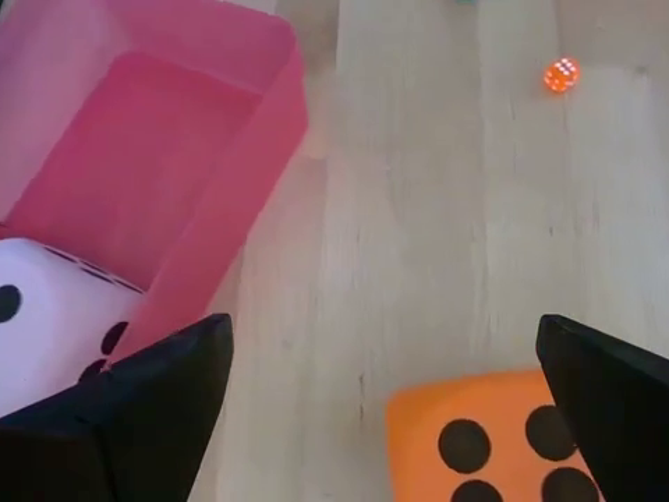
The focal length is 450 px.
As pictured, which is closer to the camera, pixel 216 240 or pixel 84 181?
pixel 216 240

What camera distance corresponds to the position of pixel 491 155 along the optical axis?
27.2 cm

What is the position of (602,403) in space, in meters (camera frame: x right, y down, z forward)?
(0.050, 0.029, 0.083)

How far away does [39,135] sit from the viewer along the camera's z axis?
325 millimetres

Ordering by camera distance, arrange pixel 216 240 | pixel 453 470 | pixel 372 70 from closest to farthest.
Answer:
pixel 453 470 → pixel 216 240 → pixel 372 70

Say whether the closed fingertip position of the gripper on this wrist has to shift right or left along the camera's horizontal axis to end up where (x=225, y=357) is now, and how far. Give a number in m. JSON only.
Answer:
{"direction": "left", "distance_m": 0.036}

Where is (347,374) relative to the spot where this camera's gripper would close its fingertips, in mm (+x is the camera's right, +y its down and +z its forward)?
(-4, 48, 139)

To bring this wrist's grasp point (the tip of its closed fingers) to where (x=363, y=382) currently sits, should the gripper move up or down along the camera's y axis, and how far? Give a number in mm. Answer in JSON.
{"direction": "down", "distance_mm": 52}

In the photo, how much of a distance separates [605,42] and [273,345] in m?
0.278

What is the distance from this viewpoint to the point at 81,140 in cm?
32.3

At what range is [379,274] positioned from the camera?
26.1cm

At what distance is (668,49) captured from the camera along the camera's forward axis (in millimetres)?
274

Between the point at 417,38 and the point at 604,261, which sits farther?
the point at 417,38

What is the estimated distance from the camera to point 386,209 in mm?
272

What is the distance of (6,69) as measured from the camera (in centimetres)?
30.5

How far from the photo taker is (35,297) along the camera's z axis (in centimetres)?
19.9

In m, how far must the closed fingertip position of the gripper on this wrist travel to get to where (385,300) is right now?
0.148

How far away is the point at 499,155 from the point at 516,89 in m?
0.047

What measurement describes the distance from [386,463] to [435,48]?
0.258 metres

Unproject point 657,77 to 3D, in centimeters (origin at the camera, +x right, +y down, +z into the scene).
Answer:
(19.5, -10.5, 26.9)

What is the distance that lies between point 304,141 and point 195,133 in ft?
0.254

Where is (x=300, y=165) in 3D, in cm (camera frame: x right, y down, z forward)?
(-2.2, -5.5, 29.0)

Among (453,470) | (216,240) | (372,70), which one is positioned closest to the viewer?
(453,470)

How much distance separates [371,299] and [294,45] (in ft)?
0.467

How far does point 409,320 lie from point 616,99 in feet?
0.603

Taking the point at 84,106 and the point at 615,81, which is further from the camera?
the point at 84,106

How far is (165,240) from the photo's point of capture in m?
0.288
